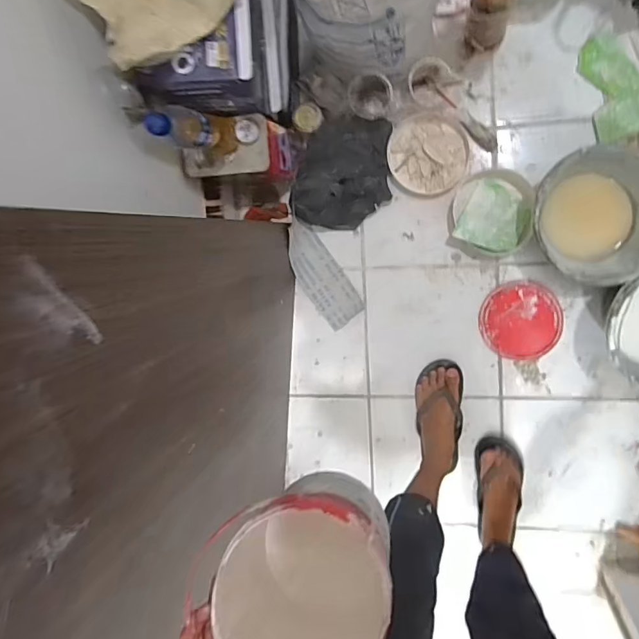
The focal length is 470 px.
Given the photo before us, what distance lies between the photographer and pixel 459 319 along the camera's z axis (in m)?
1.064

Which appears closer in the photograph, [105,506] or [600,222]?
[105,506]

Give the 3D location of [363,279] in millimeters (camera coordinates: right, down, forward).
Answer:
(110, -99, 1098)

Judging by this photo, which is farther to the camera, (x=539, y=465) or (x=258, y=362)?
(x=539, y=465)

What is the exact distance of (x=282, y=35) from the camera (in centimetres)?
95.3

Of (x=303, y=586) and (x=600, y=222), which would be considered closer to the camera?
(x=303, y=586)

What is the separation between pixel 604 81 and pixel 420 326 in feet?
2.174

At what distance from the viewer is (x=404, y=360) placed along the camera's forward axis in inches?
44.42

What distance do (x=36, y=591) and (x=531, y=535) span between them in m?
0.993

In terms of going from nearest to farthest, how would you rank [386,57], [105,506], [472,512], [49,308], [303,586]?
[49,308] < [105,506] < [303,586] < [386,57] < [472,512]

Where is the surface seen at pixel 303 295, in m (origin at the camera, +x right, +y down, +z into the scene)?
(-0.030, -0.065, 1.134)

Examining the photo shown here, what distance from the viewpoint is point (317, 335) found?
1.147 meters

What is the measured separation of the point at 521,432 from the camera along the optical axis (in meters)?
1.072

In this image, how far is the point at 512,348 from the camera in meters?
1.039

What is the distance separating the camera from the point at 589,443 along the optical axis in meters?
1.045

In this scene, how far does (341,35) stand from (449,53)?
0.359m

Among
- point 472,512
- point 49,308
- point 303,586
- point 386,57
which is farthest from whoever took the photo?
point 472,512

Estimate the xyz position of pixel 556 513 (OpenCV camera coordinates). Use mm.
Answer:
(545, 434, 1083)

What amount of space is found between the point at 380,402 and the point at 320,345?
0.199m

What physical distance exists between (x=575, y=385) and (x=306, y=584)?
2.292 ft

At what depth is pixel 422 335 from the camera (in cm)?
110.5

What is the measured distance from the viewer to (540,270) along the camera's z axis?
99.7 cm

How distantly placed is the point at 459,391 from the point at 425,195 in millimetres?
448
